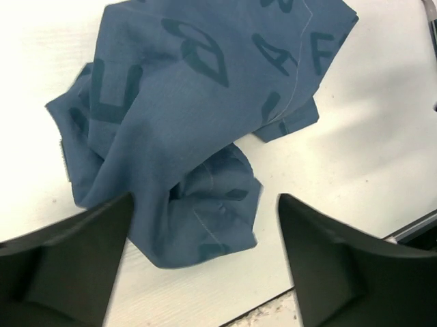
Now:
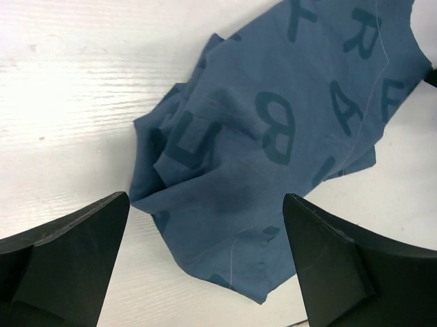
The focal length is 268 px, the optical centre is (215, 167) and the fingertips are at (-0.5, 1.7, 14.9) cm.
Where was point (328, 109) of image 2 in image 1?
[258, 56]
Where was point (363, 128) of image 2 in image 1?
[300, 73]
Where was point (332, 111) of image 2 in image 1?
[264, 58]
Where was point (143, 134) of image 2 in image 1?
[62, 116]
